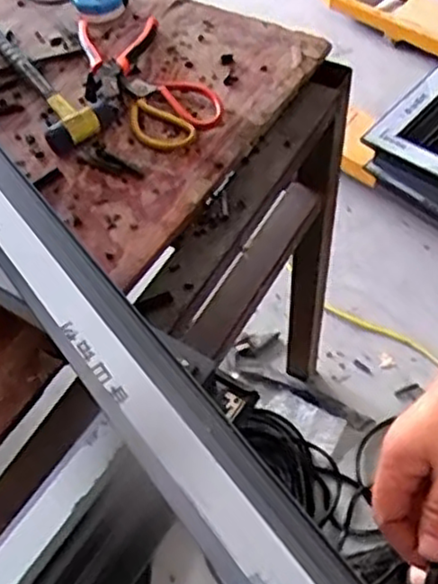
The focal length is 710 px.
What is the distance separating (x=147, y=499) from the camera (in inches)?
20.39

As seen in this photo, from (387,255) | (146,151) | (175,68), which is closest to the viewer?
(146,151)

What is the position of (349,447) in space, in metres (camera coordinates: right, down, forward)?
(0.238, 0.284, 1.341)

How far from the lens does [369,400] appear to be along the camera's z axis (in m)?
1.41

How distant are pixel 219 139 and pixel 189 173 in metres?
0.06

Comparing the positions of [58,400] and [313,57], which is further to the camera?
[313,57]

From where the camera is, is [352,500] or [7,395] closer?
[7,395]

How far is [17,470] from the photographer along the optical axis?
1.920ft

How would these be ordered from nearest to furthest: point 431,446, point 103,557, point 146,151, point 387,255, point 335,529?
point 431,446, point 103,557, point 146,151, point 335,529, point 387,255

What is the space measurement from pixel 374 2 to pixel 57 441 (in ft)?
6.02

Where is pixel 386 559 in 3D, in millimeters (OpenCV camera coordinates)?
(270, 431, 1197)

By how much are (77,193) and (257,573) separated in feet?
1.54

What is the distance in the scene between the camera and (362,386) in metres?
1.43

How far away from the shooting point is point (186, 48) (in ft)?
2.86

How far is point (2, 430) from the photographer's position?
1.914ft

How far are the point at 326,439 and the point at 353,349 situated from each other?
0.692 ft

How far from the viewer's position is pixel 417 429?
16.33 inches

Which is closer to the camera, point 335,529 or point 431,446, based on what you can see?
point 431,446

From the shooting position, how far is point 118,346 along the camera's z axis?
0.44 m

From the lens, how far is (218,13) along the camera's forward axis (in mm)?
912

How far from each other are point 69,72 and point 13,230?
1.359 feet

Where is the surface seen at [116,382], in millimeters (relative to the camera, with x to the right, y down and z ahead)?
(-61, 53, 424)

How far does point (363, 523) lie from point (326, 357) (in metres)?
0.33
